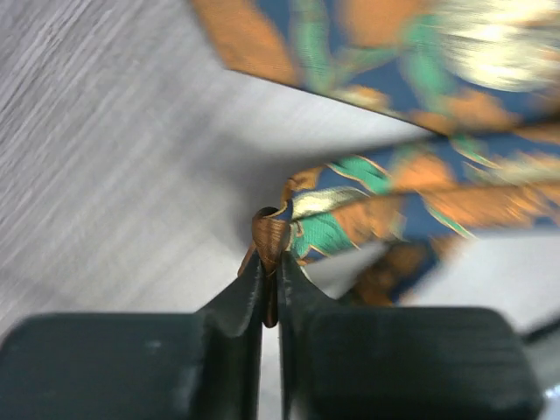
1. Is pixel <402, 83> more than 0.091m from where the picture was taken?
Yes
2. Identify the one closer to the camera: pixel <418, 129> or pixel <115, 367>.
Pixel <115, 367>
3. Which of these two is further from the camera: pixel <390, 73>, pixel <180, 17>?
Pixel <390, 73>
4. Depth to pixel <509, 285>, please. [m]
Roughly 0.254m
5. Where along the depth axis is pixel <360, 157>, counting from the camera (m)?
Roughly 0.164m
